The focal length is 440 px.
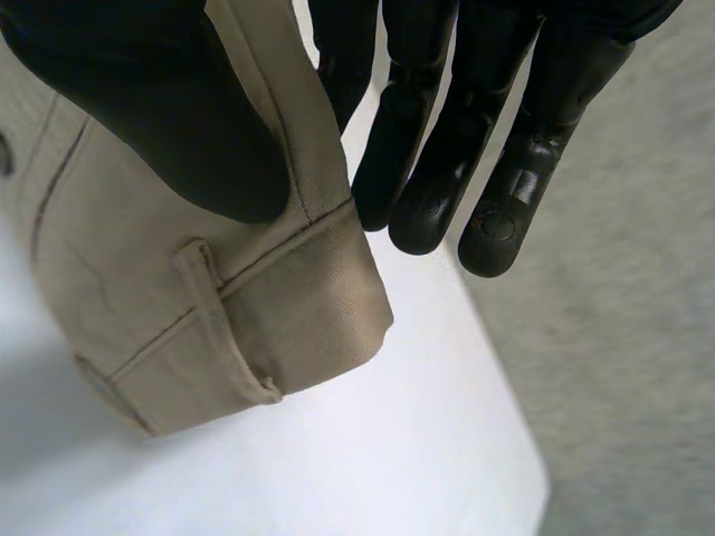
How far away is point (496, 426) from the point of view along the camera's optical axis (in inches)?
26.15

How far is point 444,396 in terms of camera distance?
57.7 cm

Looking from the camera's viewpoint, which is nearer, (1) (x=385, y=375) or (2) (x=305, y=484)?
(2) (x=305, y=484)

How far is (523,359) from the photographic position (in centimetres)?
73.8

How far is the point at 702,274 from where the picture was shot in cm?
59.2

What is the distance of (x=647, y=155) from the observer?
610 millimetres

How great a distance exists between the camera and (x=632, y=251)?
633mm

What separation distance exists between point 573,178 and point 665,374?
31.4 centimetres

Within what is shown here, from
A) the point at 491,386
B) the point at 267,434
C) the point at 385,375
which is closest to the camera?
the point at 267,434

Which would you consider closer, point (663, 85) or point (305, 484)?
point (305, 484)

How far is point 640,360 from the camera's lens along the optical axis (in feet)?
2.110

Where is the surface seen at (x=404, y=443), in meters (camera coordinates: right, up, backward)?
(0.056, -0.195, -0.476)

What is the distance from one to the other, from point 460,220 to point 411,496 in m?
0.463

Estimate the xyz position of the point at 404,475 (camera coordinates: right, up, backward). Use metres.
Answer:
(0.053, -0.220, -0.457)

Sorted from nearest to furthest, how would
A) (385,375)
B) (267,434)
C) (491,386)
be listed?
(267,434) < (385,375) < (491,386)

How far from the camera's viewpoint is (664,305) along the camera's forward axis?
0.620 meters

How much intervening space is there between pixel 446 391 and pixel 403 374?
3.75 inches

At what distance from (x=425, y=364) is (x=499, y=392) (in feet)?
0.713

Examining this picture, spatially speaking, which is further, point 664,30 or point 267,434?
point 664,30

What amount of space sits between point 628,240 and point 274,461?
0.576 m

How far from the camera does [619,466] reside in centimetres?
67.5

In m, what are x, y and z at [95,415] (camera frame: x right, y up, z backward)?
(-0.157, -0.093, -0.266)

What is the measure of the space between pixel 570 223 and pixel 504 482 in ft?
1.289
